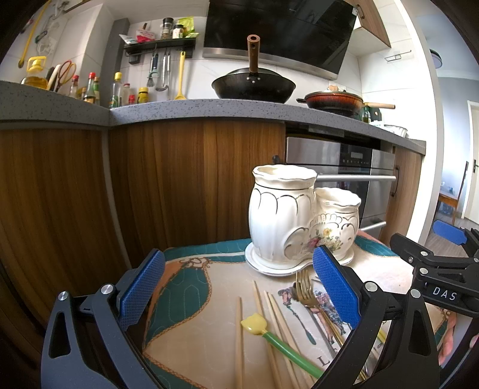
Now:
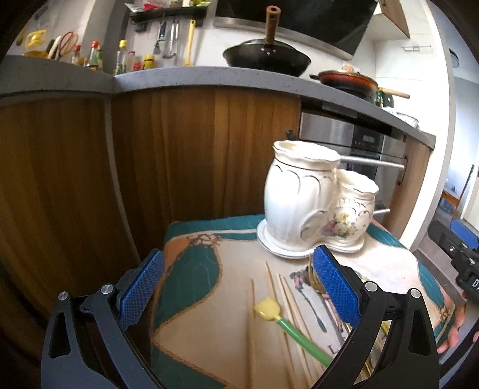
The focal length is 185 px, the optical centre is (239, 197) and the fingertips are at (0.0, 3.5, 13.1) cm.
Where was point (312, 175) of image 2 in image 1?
[288, 194]
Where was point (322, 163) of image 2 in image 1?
[296, 182]
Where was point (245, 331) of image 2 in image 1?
[233, 345]
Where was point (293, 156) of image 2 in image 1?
[270, 178]
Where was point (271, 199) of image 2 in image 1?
[253, 221]
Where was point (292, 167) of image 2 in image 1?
[269, 189]
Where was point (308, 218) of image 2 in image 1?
[289, 236]
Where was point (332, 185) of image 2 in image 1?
[310, 202]
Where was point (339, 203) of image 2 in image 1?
[321, 220]
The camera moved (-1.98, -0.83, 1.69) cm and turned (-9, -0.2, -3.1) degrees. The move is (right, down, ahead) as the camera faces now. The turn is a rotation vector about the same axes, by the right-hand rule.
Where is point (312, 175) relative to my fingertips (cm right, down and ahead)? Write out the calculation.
Match in image 1: (288, 194)
Lens distortion: too large to triangulate
Estimated depth ≈ 18.5 cm
Right of the camera ≈ 7.7 cm
Down from the camera ≈ -2.4 cm
From the fingertips = (right, down, depth) − fingertips = (7.7, -2.4, 18.5) − (0.0, 3.5, 13.1) = (7.7, -5.9, 5.4) cm
Is that point where the fingertips would close? no
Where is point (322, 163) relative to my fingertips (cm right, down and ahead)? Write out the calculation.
Match in image 1: (296, 182)
Lens distortion: too large to triangulate
Estimated depth ≈ 17.9 cm
Right of the camera ≈ 8.7 cm
Down from the camera ≈ -3.6 cm
From the fingertips = (right, down, depth) − fingertips = (8.7, -3.6, 17.9) − (0.0, 3.5, 13.1) = (8.7, -7.1, 4.8) cm
Is that point where the fingertips would close? no
